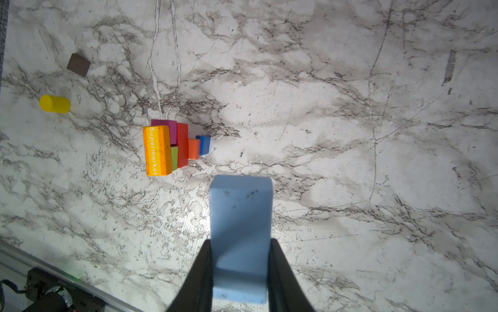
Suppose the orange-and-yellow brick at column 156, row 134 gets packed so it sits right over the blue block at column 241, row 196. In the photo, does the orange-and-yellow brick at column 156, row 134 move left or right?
Right.
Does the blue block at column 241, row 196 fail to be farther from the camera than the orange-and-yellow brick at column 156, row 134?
Yes.
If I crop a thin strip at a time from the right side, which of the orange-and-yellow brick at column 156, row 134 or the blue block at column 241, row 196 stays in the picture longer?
The orange-and-yellow brick.
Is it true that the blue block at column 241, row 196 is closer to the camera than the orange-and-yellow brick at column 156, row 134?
Yes.
